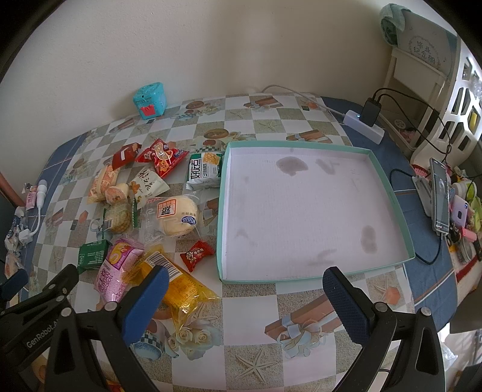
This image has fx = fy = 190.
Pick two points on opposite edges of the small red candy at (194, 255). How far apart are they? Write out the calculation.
Actual size ≈ 4.1 cm
Edge pixels: (184, 264), (208, 244)
Apparent size = √((208 − 184)² + (264 − 244)²) = 31 px
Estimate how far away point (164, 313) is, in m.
0.20
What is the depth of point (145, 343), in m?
0.17
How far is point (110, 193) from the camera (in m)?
0.26
